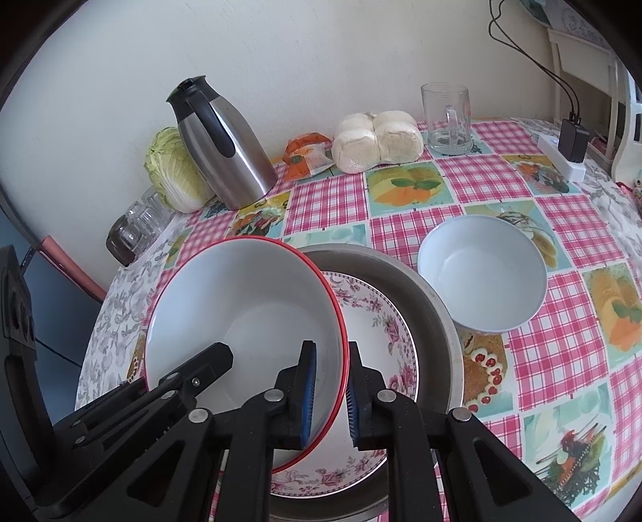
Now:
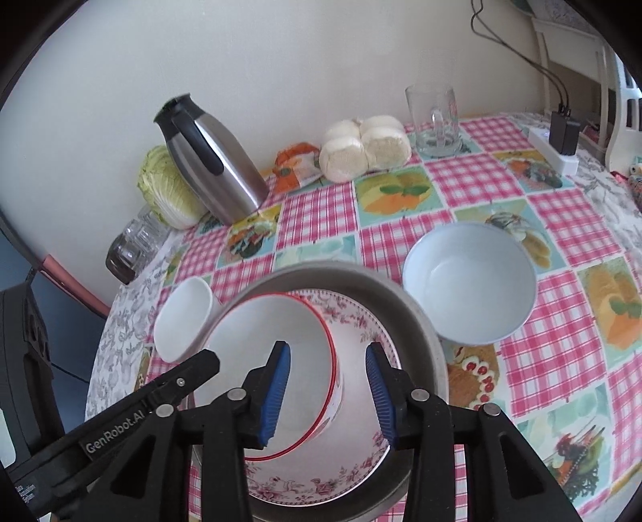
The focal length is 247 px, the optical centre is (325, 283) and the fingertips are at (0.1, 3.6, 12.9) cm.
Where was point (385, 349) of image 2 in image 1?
[398, 333]
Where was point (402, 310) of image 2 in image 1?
[418, 295]
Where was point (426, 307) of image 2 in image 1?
[440, 293]
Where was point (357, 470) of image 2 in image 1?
[367, 459]
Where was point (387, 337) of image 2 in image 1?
[402, 321]
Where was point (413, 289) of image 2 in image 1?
[427, 276]
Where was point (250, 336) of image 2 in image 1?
[256, 317]
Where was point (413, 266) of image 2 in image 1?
[427, 254]
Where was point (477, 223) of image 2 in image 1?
[489, 217]
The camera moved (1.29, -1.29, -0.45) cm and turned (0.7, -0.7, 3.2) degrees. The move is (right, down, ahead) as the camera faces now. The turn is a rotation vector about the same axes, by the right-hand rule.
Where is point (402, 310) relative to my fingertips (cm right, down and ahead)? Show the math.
Same point in image 1: (418, 295)
Lens distortion: too large to triangulate
Depth by eye ≈ 17.2 cm
Right of the camera ≈ 5.6 cm
Down from the camera ≈ 2.0 cm
From the fingertips = (right, down, depth) − fingertips = (5.6, 2.0, 17.2) − (0.1, 3.6, 12.9) = (5.5, -1.6, 4.3) cm
Between the fingers? no
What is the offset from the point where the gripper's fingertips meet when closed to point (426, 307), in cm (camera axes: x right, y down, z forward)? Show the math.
Same point in image 1: (440, 293)
Lens distortion: too large to triangulate
Depth by eye ≈ 19.4 cm
Right of the camera ≈ 8.5 cm
Down from the camera ≈ 2.0 cm
From the fingertips = (right, down, depth) − fingertips = (8.5, 2.0, 19.4) − (0.1, 3.6, 12.9) = (8.4, -1.6, 6.5) cm
Between the fingers? no
